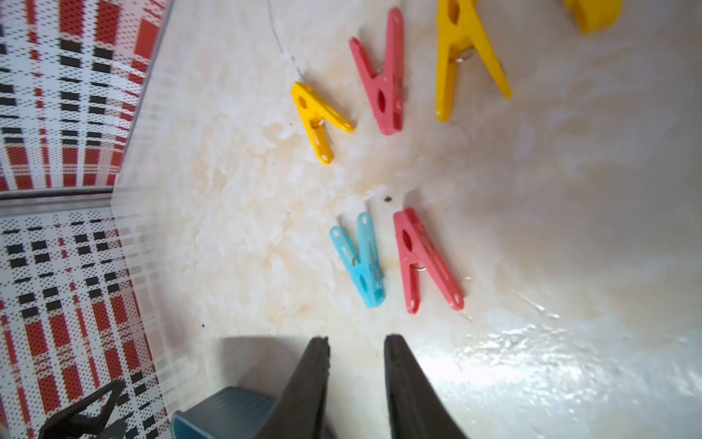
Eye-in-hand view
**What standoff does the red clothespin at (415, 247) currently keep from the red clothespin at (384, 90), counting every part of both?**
3.9 cm

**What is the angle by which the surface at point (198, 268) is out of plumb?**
90°

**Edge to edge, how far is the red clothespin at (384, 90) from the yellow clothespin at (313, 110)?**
2.2 cm

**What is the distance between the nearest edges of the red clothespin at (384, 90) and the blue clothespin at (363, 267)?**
4.7 cm

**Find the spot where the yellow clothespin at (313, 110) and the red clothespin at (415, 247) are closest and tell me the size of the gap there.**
5.7 cm

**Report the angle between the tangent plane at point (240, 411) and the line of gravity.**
10°

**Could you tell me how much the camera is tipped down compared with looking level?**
51°

